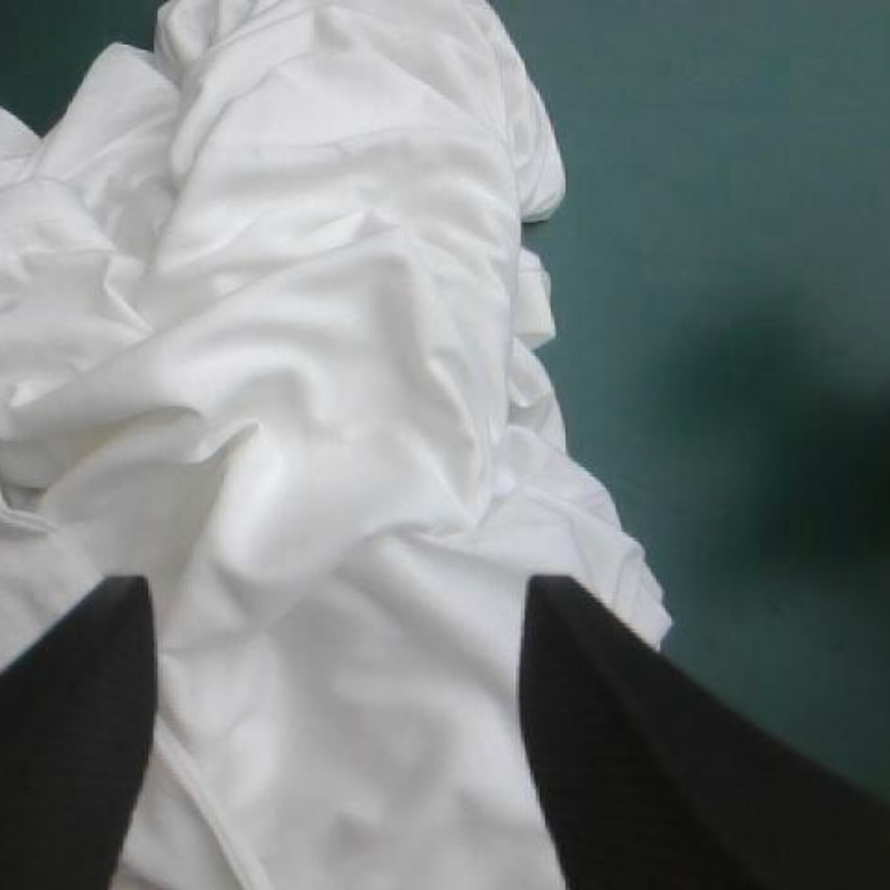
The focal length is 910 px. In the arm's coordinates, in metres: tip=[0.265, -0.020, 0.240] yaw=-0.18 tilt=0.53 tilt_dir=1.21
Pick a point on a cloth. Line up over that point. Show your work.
Cloth: at (240, 305)
Going straight down, the gripper lands at: (299, 598)
Error right in the image: about -0.013 m
Error up in the image: about 0.073 m
Image right, in the arm's axes = (cos(yaw), sin(yaw)) = (cos(-0.18), sin(-0.18)) = (0.984, -0.179)
Image up, in the arm's axes = (-sin(yaw), cos(yaw)) = (0.179, 0.984)
Move = error right * image right + error up * image up = -0.013 * (0.984, -0.179) + 0.073 * (0.179, 0.984) = (0.000, 0.074) m
Goal = tip + move = (0.265, -0.020) + (0.000, 0.074) = (0.265, 0.054) m
Distance to move = sqrt(0.000^2 + 0.074^2) = 0.074 m
Lined up before the move (within 0.02 m)? 0.074 >= 0.02, so no
